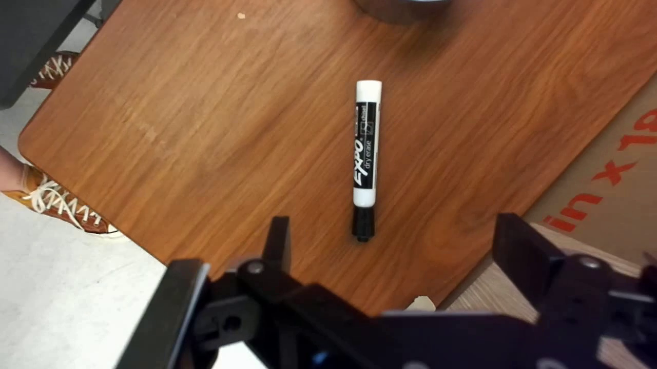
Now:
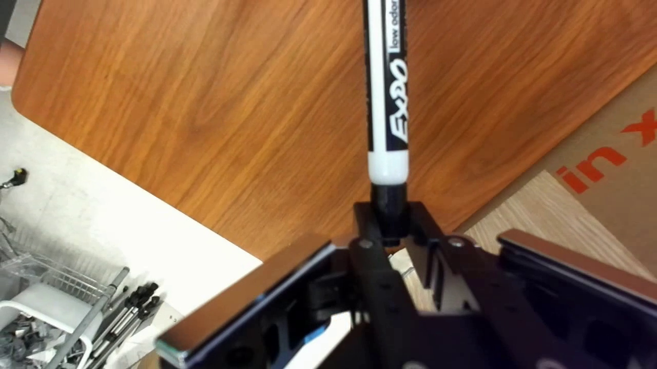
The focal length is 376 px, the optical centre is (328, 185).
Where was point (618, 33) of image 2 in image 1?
[570, 104]
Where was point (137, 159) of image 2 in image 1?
[136, 205]
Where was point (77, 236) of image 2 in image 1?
out of view
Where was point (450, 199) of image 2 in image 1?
[447, 253]
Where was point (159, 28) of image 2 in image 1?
[187, 81]
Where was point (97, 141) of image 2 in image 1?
[98, 185]
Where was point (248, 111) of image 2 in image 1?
[258, 159]
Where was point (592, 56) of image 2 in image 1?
[553, 121]
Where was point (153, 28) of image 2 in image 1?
[181, 81]
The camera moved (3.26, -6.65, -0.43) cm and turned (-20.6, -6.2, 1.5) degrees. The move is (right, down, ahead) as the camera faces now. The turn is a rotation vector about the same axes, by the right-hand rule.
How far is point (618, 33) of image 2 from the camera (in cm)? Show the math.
Same point in image 1: (570, 104)
Lens distortion: small
Corrected for the turn = (570, 104) rotated by (20.6, 6.2, -1.5) degrees = (679, -83)
Parallax in y = -83 - 33 = -116 px
Pixels from centre = -83 - 185 = -268 px
Depth = (focal length * move down - pixels from centre * move ahead) / parallax = (376 * (-6.65) - (-268) * (-0.43)) / (-116) = (-2500.4 - 115.24) / (-116) = -2615.64 / (-116) = 22.5 cm
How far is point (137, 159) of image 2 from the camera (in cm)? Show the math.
Same point in image 1: (136, 205)
Lens distortion: small
Corrected for the turn = (136, 205) rotated by (20.6, 6.2, -1.5) degrees = (177, 73)
Parallax in y = 73 - 159 = -86 px
Pixels from centre = 73 - 185 = -112 px
Depth = (focal length * move down - pixels from centre * move ahead) / parallax = (376 * (-6.65) - (-112) * (-0.43)) / (-86) = (-2500.4 - 48.16) / (-86) = -2548.56 / (-86) = 29.6 cm
